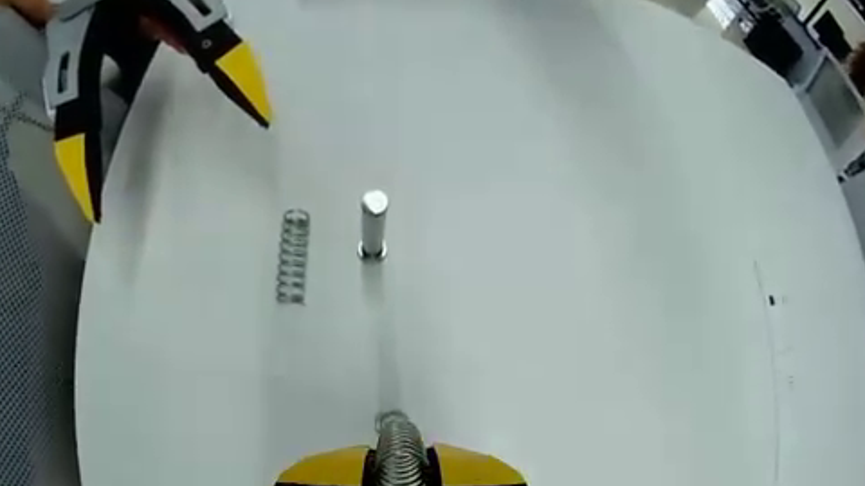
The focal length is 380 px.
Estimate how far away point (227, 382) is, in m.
0.19
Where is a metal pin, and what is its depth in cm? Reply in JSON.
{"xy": [375, 204], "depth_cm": 16.2}
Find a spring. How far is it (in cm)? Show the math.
Location: (294, 222)
Opposite edges: (289, 304), (297, 208)
Apparent size = √((297 − 289)² + (304 − 208)²) = 96 px
Physical size ≈ 5.6 cm
Distance = focal length × physical size ÷ apparent size = 380 × 5.6 ÷ 96 = 22.2 cm
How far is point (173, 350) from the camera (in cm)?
19.3
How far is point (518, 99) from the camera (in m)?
0.26
